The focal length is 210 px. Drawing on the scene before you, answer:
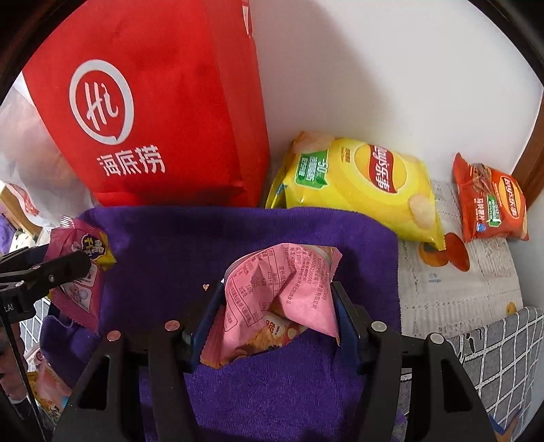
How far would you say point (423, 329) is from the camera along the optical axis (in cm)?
13.1

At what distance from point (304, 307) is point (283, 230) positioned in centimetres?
8.9

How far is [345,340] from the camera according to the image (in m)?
0.07

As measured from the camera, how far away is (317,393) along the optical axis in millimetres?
112

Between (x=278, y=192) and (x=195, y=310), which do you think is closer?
(x=195, y=310)

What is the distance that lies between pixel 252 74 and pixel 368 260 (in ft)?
0.59

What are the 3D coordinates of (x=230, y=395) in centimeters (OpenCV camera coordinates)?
(-3.4, 12.0, 11.5)

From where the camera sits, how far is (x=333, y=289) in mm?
98

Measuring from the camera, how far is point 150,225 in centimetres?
19.1

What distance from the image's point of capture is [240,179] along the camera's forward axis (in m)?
0.16

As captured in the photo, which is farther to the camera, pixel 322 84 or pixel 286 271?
pixel 322 84

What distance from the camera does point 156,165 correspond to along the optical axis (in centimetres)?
14.8

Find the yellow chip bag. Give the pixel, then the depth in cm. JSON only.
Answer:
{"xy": [357, 183], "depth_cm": 17.8}

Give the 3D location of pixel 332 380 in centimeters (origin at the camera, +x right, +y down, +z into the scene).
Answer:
(3.9, 10.4, 11.5)

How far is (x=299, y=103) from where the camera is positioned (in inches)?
7.85

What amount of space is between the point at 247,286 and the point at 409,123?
0.840 feet

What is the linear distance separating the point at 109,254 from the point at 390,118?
1.037 ft
